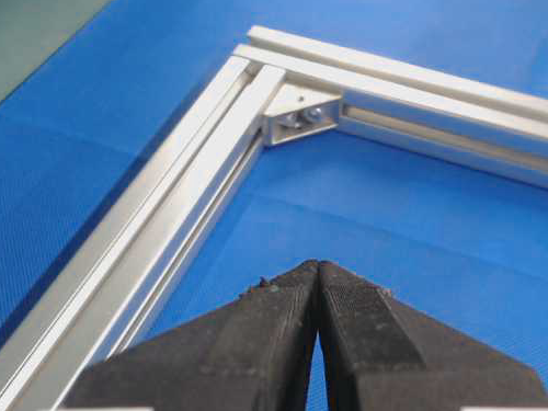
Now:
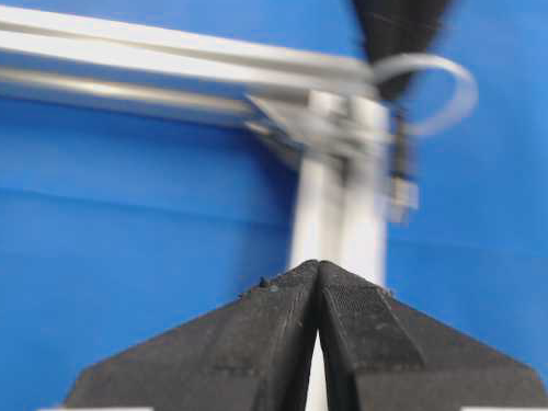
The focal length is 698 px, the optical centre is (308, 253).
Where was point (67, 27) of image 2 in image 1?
[529, 107]
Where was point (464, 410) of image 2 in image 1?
on the gripper
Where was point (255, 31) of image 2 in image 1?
out of view
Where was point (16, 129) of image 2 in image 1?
[467, 198]
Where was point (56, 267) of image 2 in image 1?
[522, 345]
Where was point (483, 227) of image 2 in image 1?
out of view
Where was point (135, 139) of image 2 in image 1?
out of view
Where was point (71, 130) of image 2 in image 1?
[518, 206]
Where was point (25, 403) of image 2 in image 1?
out of view
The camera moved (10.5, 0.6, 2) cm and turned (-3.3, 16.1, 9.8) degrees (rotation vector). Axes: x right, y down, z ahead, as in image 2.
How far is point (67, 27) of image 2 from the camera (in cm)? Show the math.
Match in image 1: (529, 107)
Lens distortion: small
With the camera's turn undone = (529, 107) rotated by (3.3, -16.1, -9.8) degrees = (298, 53)
Parallax in x = 298 - 67 = 231 px
Pixels from centre = 298 - 308 = -10 px
Depth = (focal length * move right - pixels from centre * move ahead) / parallax = (698 * 10.5 - (-10) * 2) / 231 = (7329 - (-20)) / 231 = 7349 / 231 = 31.8 cm
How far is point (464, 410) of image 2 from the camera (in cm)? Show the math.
Match in image 1: it moves with the camera, so can't triangulate
Depth by eye ~ 6.8 cm
